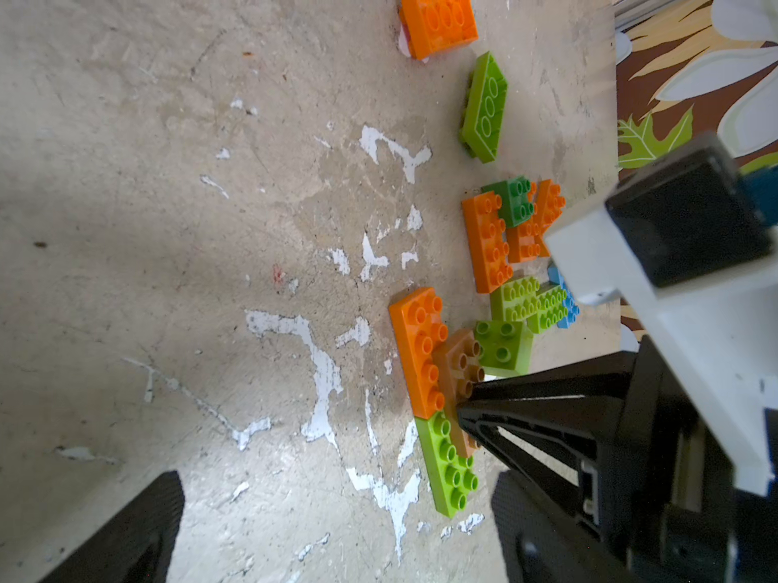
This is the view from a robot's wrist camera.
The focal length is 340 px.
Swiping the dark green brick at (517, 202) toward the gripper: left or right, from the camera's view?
Left
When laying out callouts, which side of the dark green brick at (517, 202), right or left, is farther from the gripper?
Right
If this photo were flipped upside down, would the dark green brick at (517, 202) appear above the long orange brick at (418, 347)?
No
